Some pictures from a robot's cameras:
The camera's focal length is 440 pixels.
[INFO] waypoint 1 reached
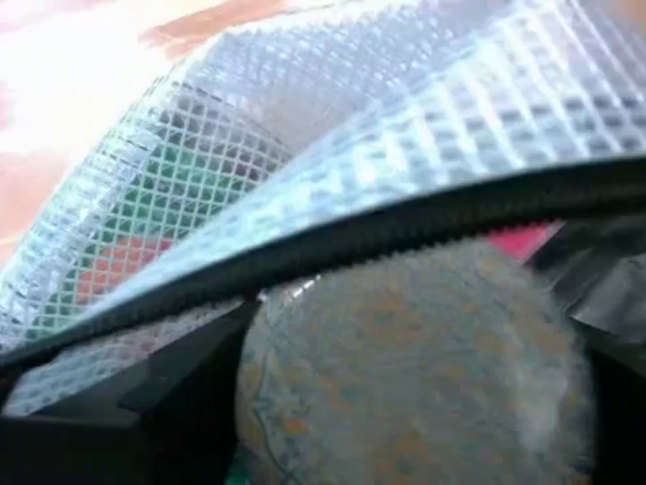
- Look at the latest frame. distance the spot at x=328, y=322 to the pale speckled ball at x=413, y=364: 1.6 centimetres.
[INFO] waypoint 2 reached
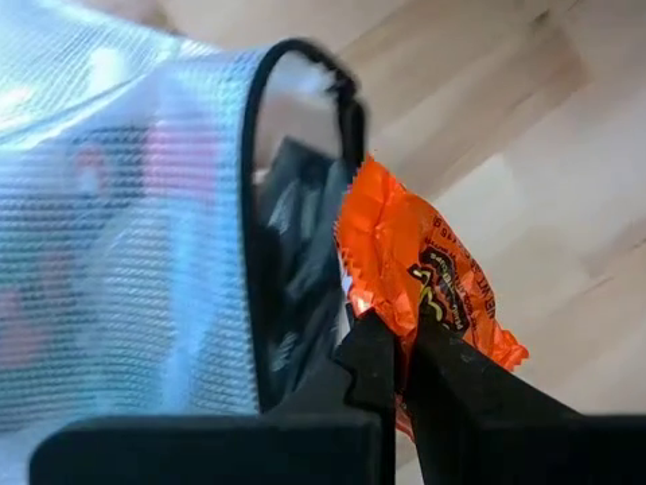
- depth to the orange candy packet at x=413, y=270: 10.4 centimetres.
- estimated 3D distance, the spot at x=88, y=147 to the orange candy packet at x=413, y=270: 17.6 centimetres.
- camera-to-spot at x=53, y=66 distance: 21.9 centimetres.
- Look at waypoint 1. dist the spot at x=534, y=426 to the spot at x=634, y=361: 2.1 centimetres.
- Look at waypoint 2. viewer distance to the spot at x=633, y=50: 23.7 centimetres.
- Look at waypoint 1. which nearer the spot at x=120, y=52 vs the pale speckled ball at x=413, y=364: The pale speckled ball at x=413, y=364.
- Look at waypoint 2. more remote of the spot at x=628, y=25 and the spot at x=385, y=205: The spot at x=628, y=25.
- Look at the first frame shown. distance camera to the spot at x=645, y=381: 6.4 centimetres.
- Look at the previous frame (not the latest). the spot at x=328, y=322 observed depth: 7.6 centimetres.
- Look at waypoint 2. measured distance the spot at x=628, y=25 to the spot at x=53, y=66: 30.8 centimetres.
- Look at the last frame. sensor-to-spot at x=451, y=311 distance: 11.0 centimetres.
